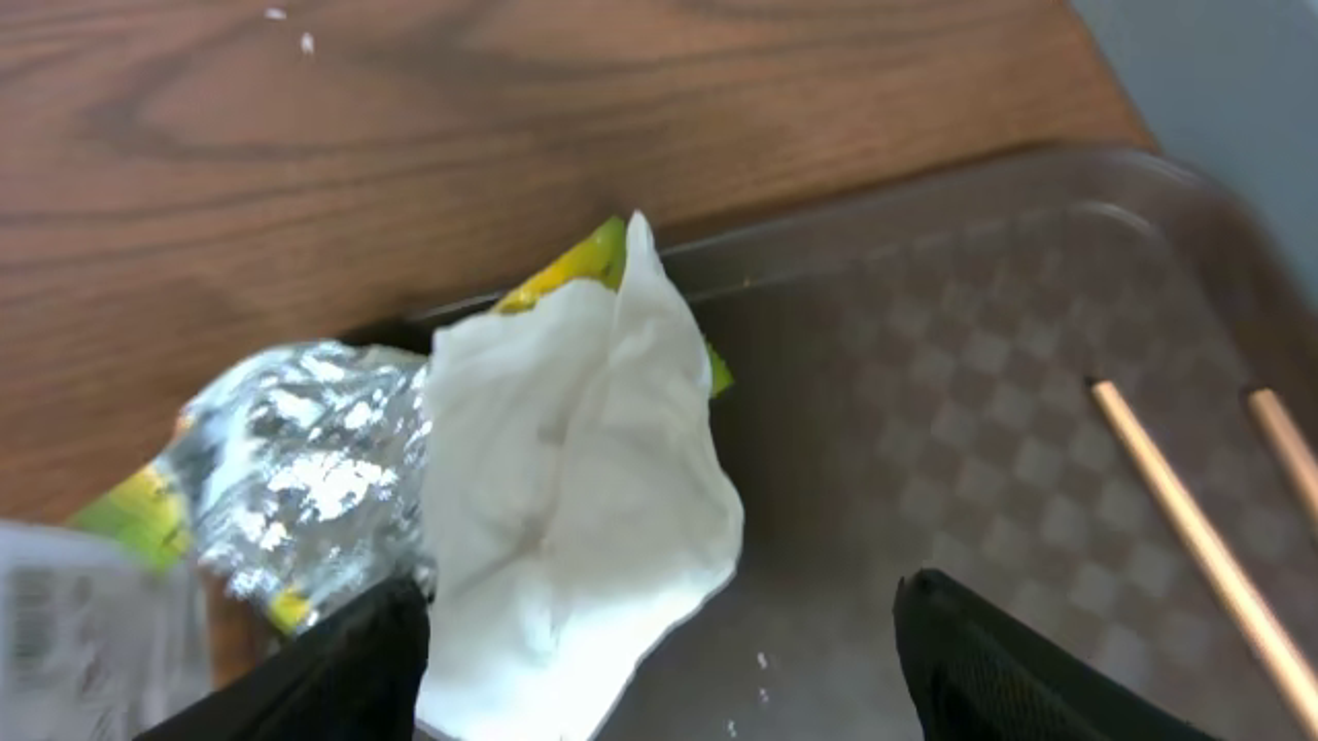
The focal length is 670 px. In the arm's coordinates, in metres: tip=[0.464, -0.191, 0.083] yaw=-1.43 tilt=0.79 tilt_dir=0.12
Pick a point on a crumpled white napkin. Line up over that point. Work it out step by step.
Crumpled white napkin: at (579, 495)
Going straight down, the gripper lands at: (652, 607)
Offset right in the image ~ -0.017 m
Offset up in the image ~ 0.024 m
Image right, in the arm's axes = (cos(yaw), sin(yaw)) = (cos(-1.43), sin(-1.43)) = (0.140, -0.990)
Image up, in the arm's axes = (-sin(yaw), cos(yaw)) = (0.990, 0.140)
Move = offset right * image right + offset up * image up = -0.017 * (0.140, -0.990) + 0.024 * (0.990, 0.140) = (0.021, 0.020) m
Target = tip + move = (0.464, -0.191) + (0.021, 0.020) = (0.485, -0.171) m
Length of the move = sqrt(0.021**2 + 0.020**2) = 0.029 m
Lined up already (within 0.02 m)? 0.029 >= 0.02, so no
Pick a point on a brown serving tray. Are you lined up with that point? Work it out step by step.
Brown serving tray: at (970, 412)
Going straight down, the gripper lands at: (652, 607)
Offset right in the image ~ 0.091 m
Offset up in the image ~ 0.053 m
Image right, in the arm's axes = (cos(yaw), sin(yaw)) = (cos(-1.43), sin(-1.43)) = (0.140, -0.990)
Image up, in the arm's axes = (-sin(yaw), cos(yaw)) = (0.990, 0.140)
Move = offset right * image right + offset up * image up = 0.091 * (0.140, -0.990) + 0.053 * (0.990, 0.140) = (0.065, -0.083) m
Target = tip + move = (0.464, -0.191) + (0.065, -0.083) = (0.529, -0.274) m
Length of the move = sqrt(0.065**2 + (-0.083)**2) = 0.105 m
Lined up (within 0.02 m)? 0.105 >= 0.02, so no
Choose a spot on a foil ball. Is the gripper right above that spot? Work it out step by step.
Foil ball: at (311, 464)
Going straight down, the gripper lands at: (652, 607)
Offset right in the image ~ -0.066 m
Offset up in the image ~ 0.025 m
Image right, in the arm's axes = (cos(yaw), sin(yaw)) = (cos(-1.43), sin(-1.43)) = (0.140, -0.990)
Image up, in the arm's axes = (-sin(yaw), cos(yaw)) = (0.990, 0.140)
Move = offset right * image right + offset up * image up = -0.066 * (0.140, -0.990) + 0.025 * (0.990, 0.140) = (0.016, 0.069) m
Target = tip + move = (0.464, -0.191) + (0.016, 0.069) = (0.480, -0.122) m
Length of the move = sqrt(0.016**2 + 0.069**2) = 0.071 m
Lined up (within 0.02 m)? 0.071 >= 0.02, so no
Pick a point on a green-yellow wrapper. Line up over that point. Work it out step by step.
Green-yellow wrapper: at (587, 260)
Going straight down, the gripper lands at: (652, 607)
Offset right in the image ~ -0.018 m
Offset up in the image ~ 0.084 m
Image right, in the arm's axes = (cos(yaw), sin(yaw)) = (cos(-1.43), sin(-1.43)) = (0.140, -0.990)
Image up, in the arm's axes = (-sin(yaw), cos(yaw)) = (0.990, 0.140)
Move = offset right * image right + offset up * image up = -0.018 * (0.140, -0.990) + 0.084 * (0.990, 0.140) = (0.081, 0.030) m
Target = tip + move = (0.464, -0.191) + (0.081, 0.030) = (0.545, -0.161) m
Length of the move = sqrt(0.081**2 + 0.030**2) = 0.086 m
Lined up already (within 0.02 m)? 0.086 >= 0.02, so no
